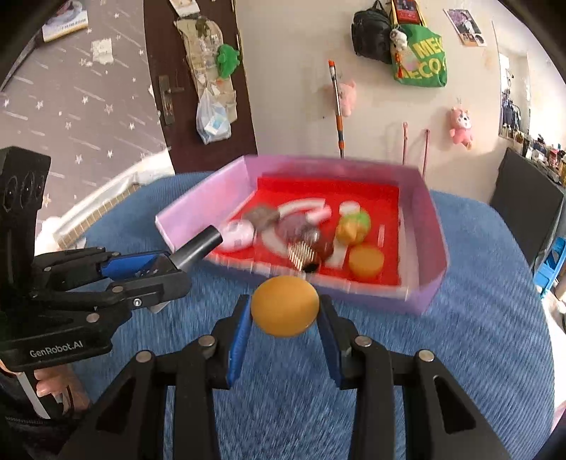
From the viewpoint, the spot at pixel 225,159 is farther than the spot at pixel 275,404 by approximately 1.102 metres.
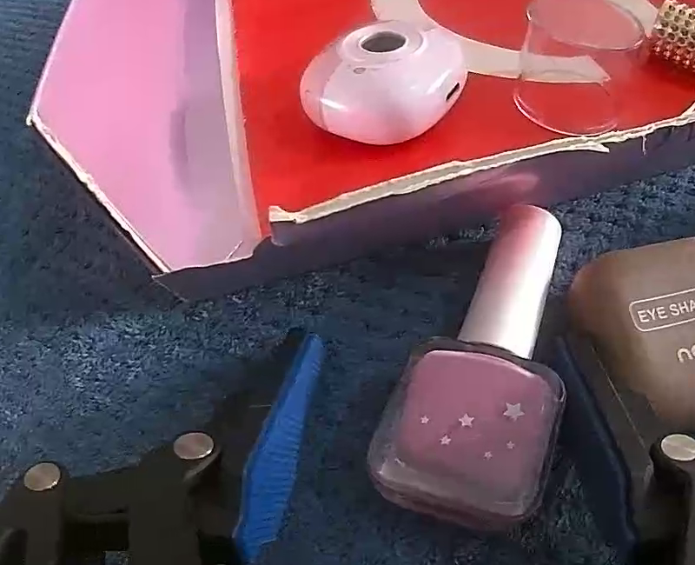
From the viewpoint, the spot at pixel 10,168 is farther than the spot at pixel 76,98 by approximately 0.078 metres.
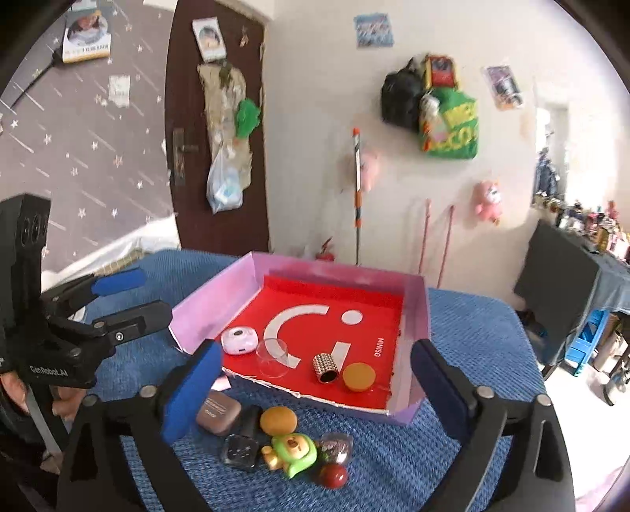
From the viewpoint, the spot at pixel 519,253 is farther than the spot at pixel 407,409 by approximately 0.936 metres.
